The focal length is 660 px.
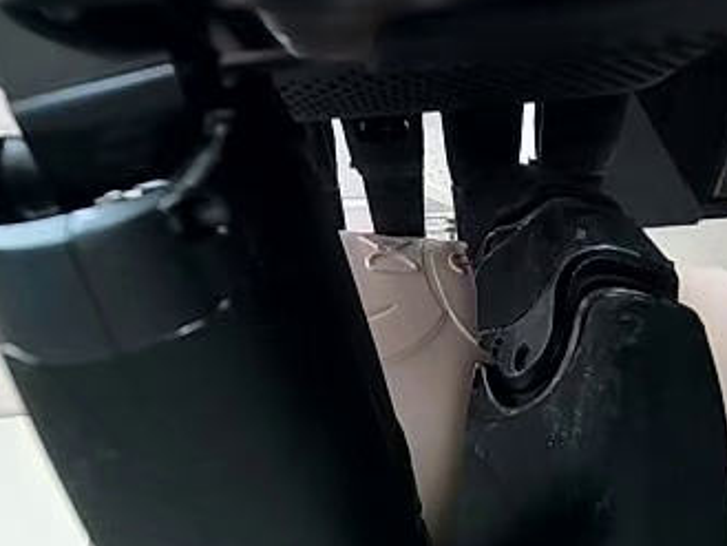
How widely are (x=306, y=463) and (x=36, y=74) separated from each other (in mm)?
45

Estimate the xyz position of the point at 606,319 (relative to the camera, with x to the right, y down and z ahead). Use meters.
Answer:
(0.026, 0.005, 0.069)

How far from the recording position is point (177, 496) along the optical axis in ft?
0.23

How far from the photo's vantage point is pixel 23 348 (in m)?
0.07

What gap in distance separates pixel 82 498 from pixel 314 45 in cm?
5.2

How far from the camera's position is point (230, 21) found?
6.0 cm

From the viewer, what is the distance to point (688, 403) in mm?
65

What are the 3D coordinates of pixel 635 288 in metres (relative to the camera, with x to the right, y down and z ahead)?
(0.030, 0.002, 0.071)

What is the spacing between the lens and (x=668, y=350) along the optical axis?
0.215 feet

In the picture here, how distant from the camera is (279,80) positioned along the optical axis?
0.226 ft

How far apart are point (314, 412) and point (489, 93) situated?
4.1 centimetres

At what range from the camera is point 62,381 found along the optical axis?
0.215ft

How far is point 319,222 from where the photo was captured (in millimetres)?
69

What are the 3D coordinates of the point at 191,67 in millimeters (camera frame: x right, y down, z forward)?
(-15, -18, 61)

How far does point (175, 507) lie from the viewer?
6.9 centimetres

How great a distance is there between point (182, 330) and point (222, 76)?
2.4 centimetres

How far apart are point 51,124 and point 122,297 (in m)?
0.02

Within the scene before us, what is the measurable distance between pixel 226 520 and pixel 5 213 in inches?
1.45
